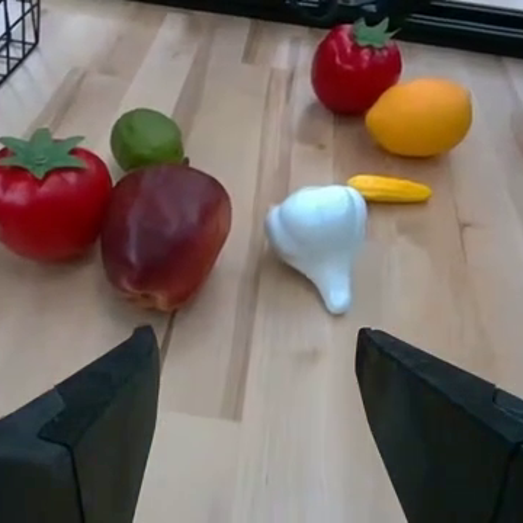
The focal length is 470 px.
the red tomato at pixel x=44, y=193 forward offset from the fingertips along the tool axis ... 5.3 inches
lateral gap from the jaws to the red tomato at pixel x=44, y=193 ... 3.8 inches to the left
